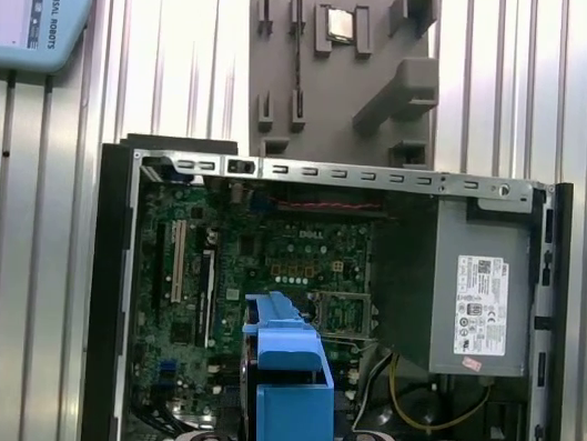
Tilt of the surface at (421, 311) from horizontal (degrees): 90°
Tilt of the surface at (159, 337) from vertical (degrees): 86°
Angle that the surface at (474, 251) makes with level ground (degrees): 0°
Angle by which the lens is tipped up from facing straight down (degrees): 10°
